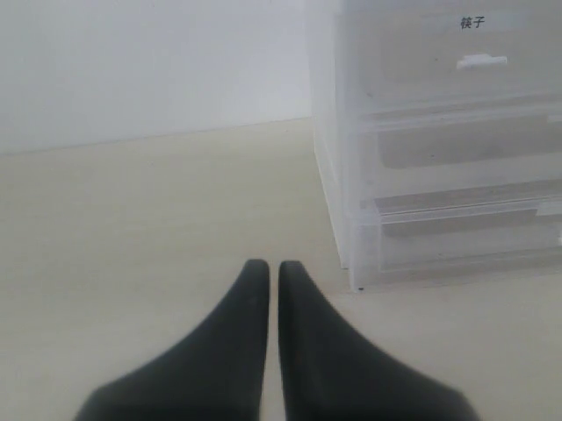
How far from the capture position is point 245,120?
2.278ft

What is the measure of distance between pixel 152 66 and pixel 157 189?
0.632 feet

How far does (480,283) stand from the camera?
36.7cm

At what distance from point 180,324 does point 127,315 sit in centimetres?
5.2

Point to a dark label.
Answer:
[473, 23]

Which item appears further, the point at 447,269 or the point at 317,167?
the point at 317,167

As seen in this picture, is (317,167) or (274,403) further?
(317,167)

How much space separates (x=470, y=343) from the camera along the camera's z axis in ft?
1.050

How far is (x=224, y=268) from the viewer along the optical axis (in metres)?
0.415

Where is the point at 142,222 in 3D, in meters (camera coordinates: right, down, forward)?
(-0.158, 0.036, 0.498)

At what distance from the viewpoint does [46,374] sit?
340 millimetres

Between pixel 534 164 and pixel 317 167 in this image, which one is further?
pixel 317 167

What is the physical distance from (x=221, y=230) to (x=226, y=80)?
0.279 m

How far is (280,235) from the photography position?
44.9 cm

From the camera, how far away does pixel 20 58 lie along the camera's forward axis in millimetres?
602

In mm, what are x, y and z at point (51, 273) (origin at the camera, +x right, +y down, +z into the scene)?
(-231, 83, 442)

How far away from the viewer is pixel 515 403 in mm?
280

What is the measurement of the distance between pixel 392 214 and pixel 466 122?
8.6 cm
